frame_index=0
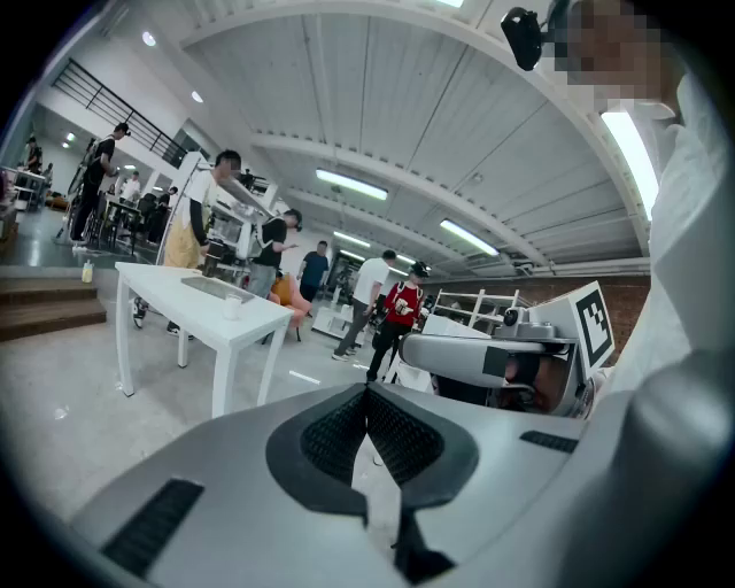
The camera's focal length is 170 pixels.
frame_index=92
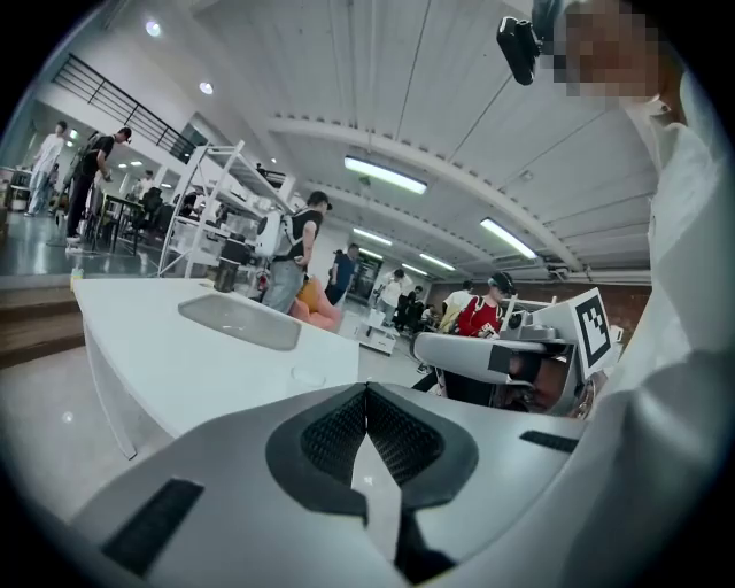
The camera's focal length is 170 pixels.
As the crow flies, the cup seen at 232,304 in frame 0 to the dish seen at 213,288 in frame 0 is 1.2 feet.
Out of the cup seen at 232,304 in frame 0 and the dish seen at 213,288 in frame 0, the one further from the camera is the dish.
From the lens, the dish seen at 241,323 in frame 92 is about 1.5 feet away.
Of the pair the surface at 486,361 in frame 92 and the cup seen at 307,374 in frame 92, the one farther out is the cup seen at 307,374 in frame 92.
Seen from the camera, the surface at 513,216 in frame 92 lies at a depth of 6.3 feet.
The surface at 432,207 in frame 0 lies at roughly 9.5 feet from the camera.
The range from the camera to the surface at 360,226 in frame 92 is 15.5 feet.
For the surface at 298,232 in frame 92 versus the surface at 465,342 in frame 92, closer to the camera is the surface at 465,342 in frame 92.
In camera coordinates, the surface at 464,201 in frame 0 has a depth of 7.5 feet.
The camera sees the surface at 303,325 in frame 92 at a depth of 2.2 feet.
